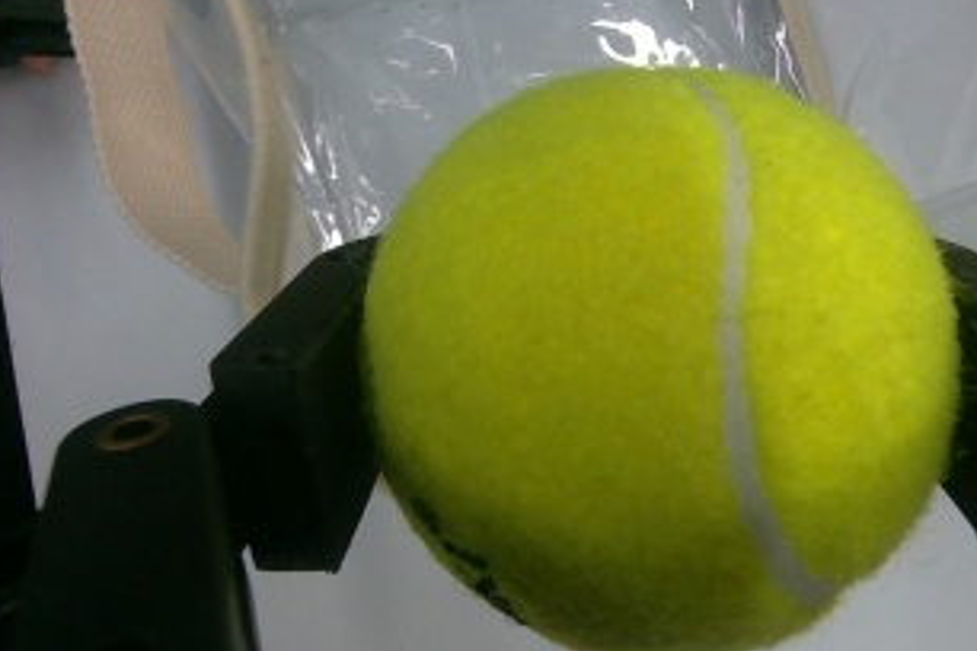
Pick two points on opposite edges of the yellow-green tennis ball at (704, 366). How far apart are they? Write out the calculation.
Real size ≈ 6.4 cm
Opposite edges: (368, 366), (956, 366)
Size in the image = 956 − 368 = 588 px
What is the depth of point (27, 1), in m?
0.23
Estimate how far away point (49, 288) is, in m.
0.31
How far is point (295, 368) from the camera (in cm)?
7.0
